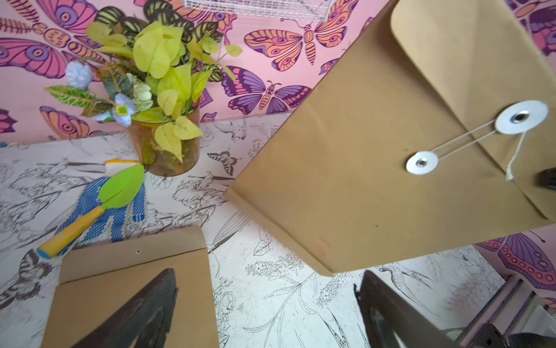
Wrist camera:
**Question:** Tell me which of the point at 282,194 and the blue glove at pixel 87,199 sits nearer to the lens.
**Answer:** point at 282,194

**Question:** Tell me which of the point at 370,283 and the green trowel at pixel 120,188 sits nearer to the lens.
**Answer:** point at 370,283

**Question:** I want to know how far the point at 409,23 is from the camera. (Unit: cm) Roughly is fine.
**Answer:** 13

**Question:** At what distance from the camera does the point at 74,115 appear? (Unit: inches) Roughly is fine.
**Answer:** 18

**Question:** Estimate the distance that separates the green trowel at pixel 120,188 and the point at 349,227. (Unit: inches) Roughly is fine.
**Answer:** 18

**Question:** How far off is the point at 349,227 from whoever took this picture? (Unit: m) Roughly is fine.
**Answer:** 0.23

